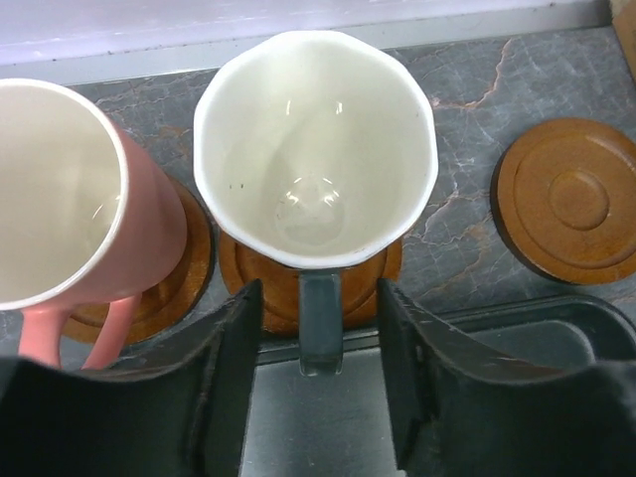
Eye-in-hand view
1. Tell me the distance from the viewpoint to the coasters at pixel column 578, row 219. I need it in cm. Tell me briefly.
Close to 24.7 cm.
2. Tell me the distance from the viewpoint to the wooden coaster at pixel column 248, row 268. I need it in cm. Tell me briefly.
Close to 23.1 cm.
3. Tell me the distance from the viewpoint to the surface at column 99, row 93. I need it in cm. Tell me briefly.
Close to 26.0 cm.
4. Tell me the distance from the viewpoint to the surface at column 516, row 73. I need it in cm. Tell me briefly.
Close to 27.2 cm.
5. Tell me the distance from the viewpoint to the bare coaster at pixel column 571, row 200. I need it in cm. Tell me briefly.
Close to 24.9 cm.
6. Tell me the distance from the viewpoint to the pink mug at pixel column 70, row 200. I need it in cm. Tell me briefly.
Close to 20.9 cm.
